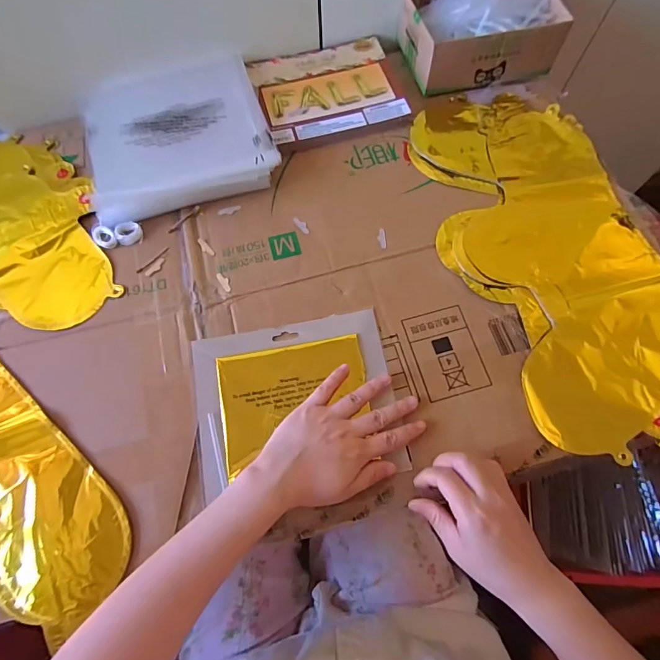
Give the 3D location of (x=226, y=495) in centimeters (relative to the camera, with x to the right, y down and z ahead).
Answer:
(-8.6, 13.6, 33.6)

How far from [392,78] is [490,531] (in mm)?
553

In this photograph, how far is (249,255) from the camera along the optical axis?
463 mm

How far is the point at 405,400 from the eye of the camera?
394 millimetres

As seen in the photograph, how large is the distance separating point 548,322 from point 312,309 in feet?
0.812

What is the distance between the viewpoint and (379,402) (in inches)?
15.81

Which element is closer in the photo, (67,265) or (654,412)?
(654,412)

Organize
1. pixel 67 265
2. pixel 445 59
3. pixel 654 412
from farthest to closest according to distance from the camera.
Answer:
pixel 445 59
pixel 67 265
pixel 654 412

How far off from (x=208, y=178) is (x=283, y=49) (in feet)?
0.988

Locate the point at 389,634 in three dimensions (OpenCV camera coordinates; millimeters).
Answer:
(58, 297, 403)

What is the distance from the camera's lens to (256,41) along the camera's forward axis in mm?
598

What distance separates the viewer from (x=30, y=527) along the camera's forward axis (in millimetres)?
367

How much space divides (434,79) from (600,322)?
37.0cm

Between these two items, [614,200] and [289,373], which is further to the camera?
[614,200]

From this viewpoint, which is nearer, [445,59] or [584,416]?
[584,416]

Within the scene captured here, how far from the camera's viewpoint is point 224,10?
56.0cm

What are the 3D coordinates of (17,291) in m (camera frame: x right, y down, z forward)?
(-0.354, -0.044, 0.449)

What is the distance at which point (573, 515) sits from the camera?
0.570m

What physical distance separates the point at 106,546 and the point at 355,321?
0.309 meters

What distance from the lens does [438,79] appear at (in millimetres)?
525

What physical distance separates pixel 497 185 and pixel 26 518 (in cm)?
60.0

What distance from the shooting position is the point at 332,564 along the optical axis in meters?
0.515

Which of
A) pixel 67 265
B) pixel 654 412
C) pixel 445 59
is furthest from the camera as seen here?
pixel 445 59
